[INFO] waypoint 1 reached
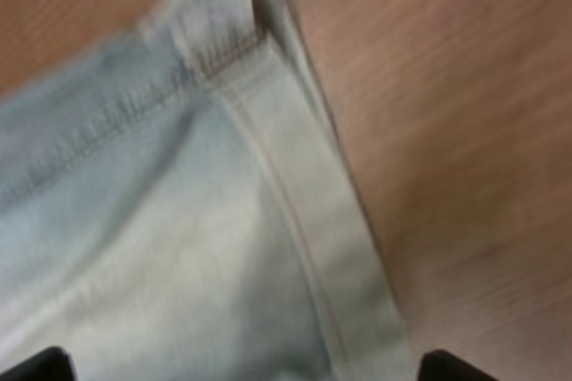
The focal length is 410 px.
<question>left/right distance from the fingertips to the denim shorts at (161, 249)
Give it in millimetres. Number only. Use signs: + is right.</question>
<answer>-47</answer>
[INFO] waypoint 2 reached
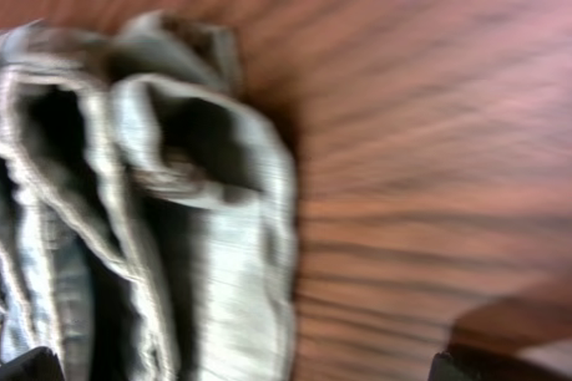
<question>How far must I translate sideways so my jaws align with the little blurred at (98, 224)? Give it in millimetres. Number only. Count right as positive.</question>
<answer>-45</answer>
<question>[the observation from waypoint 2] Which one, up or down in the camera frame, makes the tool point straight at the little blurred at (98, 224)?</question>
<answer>up</answer>
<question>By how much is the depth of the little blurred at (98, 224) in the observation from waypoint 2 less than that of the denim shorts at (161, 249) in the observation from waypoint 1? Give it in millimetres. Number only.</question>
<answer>103</answer>
